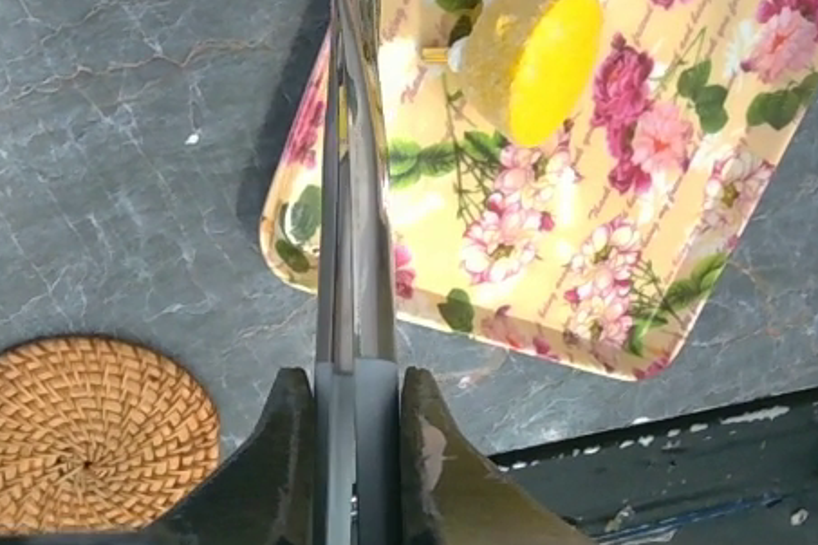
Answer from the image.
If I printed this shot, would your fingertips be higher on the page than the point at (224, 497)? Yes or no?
Yes

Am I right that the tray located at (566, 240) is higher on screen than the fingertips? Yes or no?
Yes

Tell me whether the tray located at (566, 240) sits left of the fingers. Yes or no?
No

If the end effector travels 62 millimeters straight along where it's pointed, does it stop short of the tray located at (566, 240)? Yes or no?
Yes

